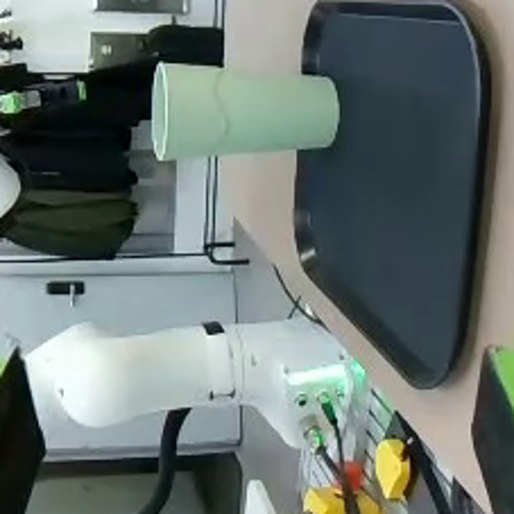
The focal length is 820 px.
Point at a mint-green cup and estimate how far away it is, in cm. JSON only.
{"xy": [209, 112], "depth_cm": 68.8}
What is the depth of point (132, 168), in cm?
426.6
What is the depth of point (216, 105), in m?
0.689
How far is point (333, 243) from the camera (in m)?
0.748
